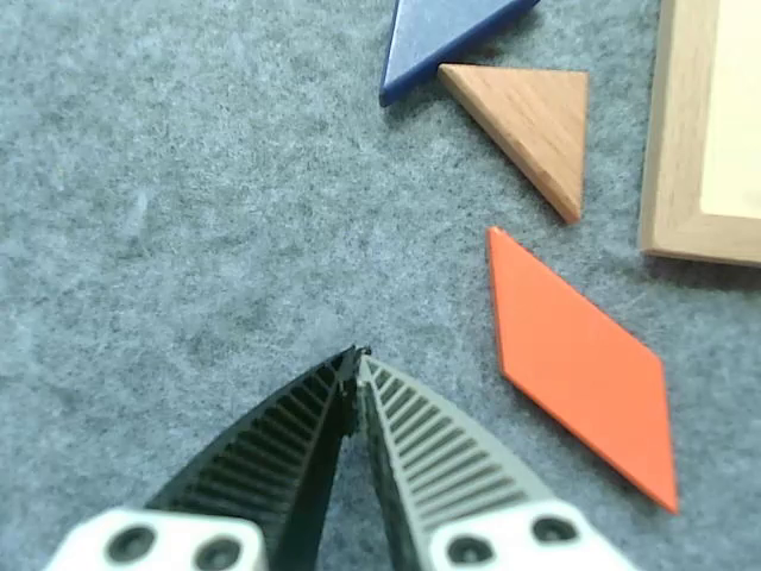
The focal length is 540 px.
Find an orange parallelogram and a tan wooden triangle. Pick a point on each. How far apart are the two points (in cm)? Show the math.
Orange parallelogram: at (566, 353), depth ≈ 12.1 cm
Tan wooden triangle: at (529, 110), depth ≈ 12.4 cm
Gap in the image plane ≈ 5.6 cm
Depth gap = 12.4 - 12.1 = 0.3 cm
Total distance = sqrt(gap in the image plane^2 + depth gap^2) = sqrt(5.6^2 + 0.3^2) = 5.6 cm
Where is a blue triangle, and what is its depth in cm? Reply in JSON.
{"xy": [432, 30], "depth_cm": 12.5}
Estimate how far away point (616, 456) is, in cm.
11.9
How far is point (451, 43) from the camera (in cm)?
12.5
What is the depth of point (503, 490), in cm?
8.3
